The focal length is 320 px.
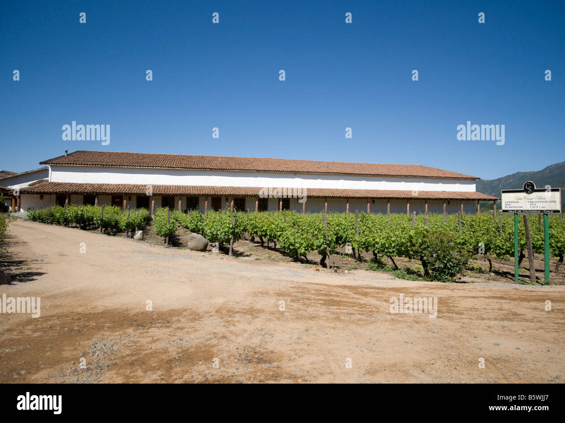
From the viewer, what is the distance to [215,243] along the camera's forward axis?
1463 centimetres

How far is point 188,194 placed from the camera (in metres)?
26.3

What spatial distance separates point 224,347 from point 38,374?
1970 millimetres

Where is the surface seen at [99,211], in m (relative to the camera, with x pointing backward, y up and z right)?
(-20.52, -0.02, -11.73)

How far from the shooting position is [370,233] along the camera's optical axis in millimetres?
12451

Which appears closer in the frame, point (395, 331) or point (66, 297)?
point (395, 331)

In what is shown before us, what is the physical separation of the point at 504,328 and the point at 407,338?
175cm

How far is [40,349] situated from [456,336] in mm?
5541

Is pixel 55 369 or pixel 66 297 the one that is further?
pixel 66 297

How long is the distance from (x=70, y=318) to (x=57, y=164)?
90.2ft

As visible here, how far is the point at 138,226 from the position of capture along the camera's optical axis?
66.9 feet

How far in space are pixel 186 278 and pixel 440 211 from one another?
31177 millimetres

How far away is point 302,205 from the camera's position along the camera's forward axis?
29.6 meters

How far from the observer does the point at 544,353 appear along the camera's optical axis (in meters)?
4.05

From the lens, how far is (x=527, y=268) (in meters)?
12.9

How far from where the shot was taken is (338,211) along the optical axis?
30825 mm

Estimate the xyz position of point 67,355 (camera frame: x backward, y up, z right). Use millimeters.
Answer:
(-3814, -1722, -2566)

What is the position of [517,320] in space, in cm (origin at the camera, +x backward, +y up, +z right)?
(-536, -184, 395)

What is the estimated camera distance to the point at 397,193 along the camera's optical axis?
103 feet

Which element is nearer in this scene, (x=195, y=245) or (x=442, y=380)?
(x=442, y=380)

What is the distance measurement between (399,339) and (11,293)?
707 centimetres
